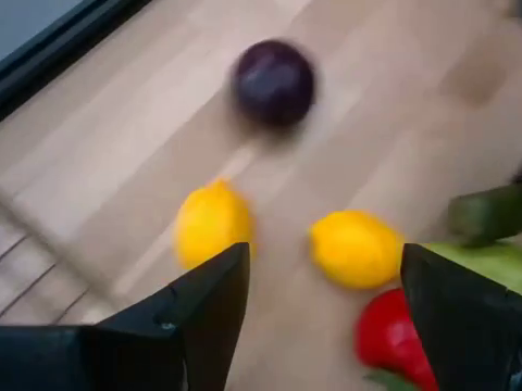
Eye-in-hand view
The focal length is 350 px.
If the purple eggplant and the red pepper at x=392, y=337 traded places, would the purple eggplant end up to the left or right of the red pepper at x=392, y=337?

Right.

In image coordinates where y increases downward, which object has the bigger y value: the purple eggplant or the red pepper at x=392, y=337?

The red pepper.

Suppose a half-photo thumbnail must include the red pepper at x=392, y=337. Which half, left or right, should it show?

Right.

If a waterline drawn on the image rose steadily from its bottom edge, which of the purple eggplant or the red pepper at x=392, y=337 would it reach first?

The red pepper.

